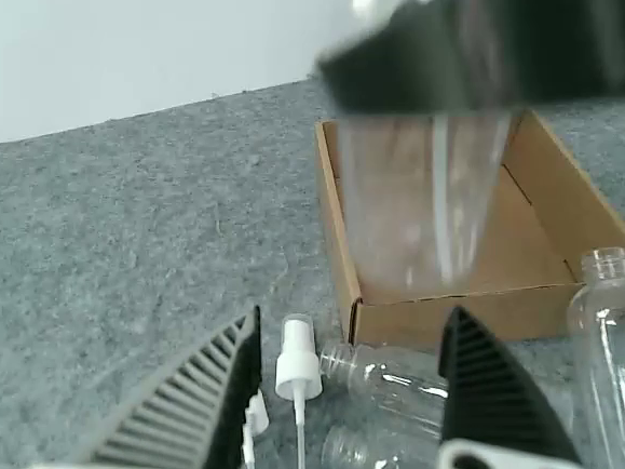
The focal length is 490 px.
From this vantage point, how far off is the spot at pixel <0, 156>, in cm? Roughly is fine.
48

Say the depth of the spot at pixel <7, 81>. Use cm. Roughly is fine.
49

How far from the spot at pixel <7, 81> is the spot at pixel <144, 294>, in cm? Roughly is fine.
31

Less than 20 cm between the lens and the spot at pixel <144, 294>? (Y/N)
N

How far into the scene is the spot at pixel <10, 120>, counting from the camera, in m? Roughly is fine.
0.51

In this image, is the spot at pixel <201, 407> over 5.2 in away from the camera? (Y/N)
N

